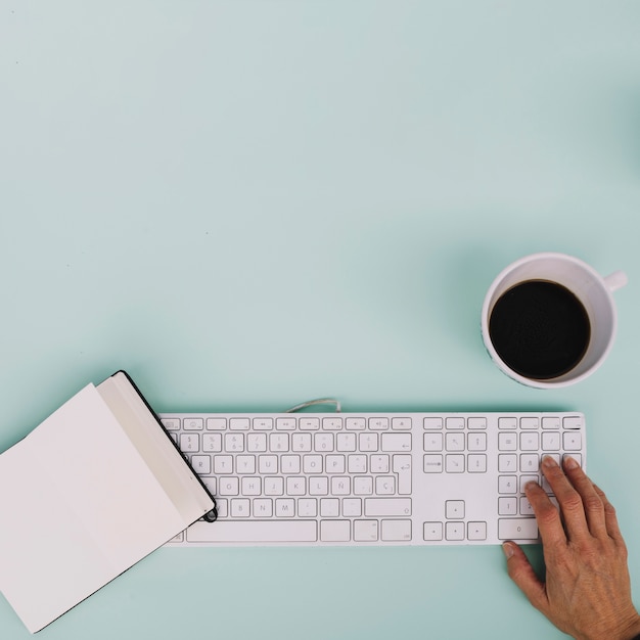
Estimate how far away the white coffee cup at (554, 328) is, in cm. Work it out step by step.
Edge pixels: (481, 320), (616, 320)
Real size ≈ 14.8 cm
Apparent size = 616 - 481 = 135 px
Focal length ≈ 570 px
Depth = focal length × real size / apparent size = 570 × 14.8 / 135 = 62.5 cm
